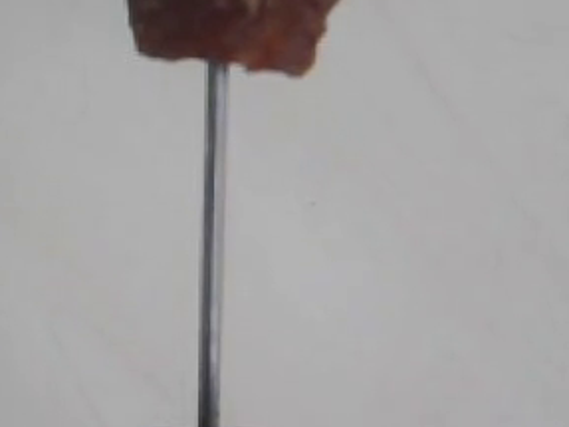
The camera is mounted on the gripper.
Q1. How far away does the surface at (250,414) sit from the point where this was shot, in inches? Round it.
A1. 11 in

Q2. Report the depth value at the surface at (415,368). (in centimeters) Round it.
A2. 26 cm

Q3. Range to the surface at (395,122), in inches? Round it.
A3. 10 in

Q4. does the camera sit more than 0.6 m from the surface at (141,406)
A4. no

